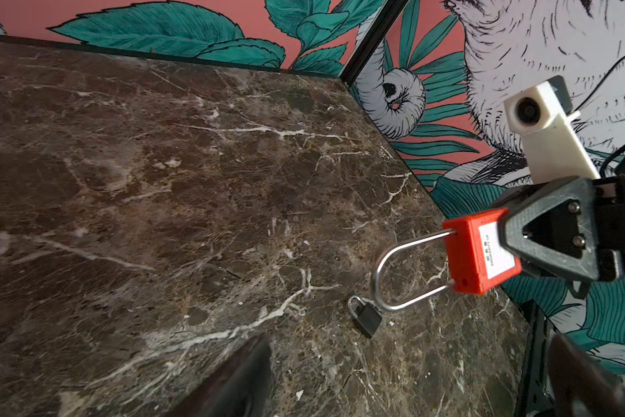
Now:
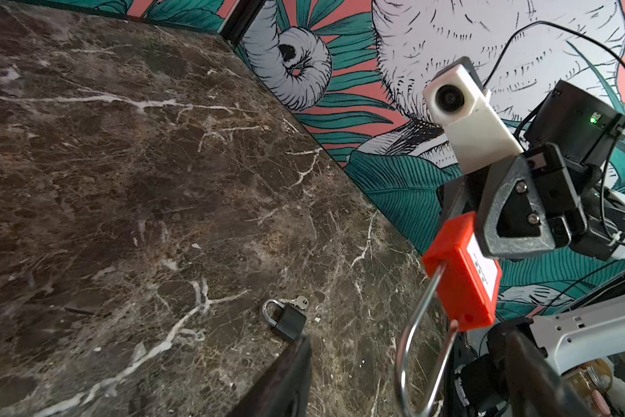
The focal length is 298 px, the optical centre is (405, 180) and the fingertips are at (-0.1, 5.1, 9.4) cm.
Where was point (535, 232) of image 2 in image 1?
[576, 254]
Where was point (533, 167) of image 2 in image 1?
[600, 195]
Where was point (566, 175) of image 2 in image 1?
out of view
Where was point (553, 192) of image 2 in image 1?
[613, 224]
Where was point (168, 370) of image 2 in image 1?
[279, 331]
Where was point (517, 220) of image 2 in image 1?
[563, 239]
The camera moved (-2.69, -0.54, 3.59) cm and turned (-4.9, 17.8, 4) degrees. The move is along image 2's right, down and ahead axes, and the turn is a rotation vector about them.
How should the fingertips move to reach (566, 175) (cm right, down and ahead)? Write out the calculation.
Match in image 1: out of view, so can't triangulate
Estimated depth ~ 20.8 cm
Right of the camera = (x - centre x) * depth / focal length = (566 - 405) * 20.8 / 298 = 11.2 cm
Down from the camera = (y - centre y) * depth / focal length = (175 - 180) * 20.8 / 298 = -0.3 cm
From the fingertips = (right, down, depth) - fingertips = (11.2, -0.3, 20.8) - (-0.1, 5.1, 9.4) = (11.3, -5.4, 11.4) cm
Would the fingertips close on that exact spot? no
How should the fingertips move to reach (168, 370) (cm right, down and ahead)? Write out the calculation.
Match in image 1: (279, 331)
Lens distortion: small
Without the rotation = (279, 331) rotated by (4.9, -17.8, -4) degrees = (171, 339)
Disparity in y = 339 - 370 = -31 px
Pixels from centre = 339 - 180 = 159 px
Depth = (focal length * move down - pixels from centre * move ahead) / disparity = (298 * (-0.54) - 159 * 3.59) / (-31) = (-160.92 - 570.81) / (-31) = -731.73 / (-31) = 23.6 cm
Right of the camera ~ -18.8 cm
Down from the camera ~ 14.1 cm
From the fingertips = (right, down, depth) - fingertips = (-18.8, 14.1, 23.6) - (-0.1, 5.1, 9.4) = (-18.7, 9.0, 14.2) cm
Would the fingertips close on that exact spot? no
